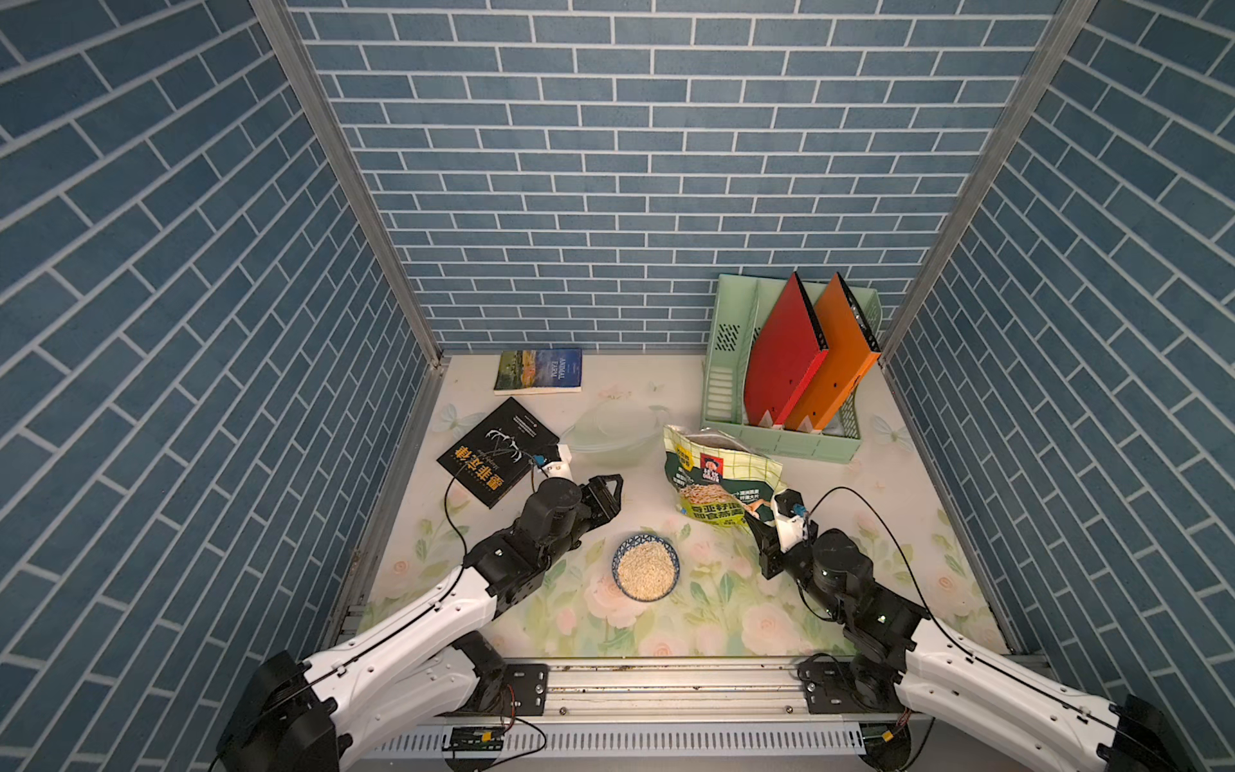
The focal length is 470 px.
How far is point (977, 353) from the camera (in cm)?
93.4
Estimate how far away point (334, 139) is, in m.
0.839
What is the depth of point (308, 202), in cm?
80.7
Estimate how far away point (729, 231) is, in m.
1.001
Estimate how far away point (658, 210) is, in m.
0.967
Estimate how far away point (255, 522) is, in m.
0.685
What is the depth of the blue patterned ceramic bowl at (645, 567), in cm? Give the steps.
Endpoints: (612, 567), (678, 567)
Real size ≈ 11.7 cm
Apparent size = 678 - 612 = 66 px
Depth = focal length * real size / apparent size = 470 * 11.7 / 66 = 83.3 cm
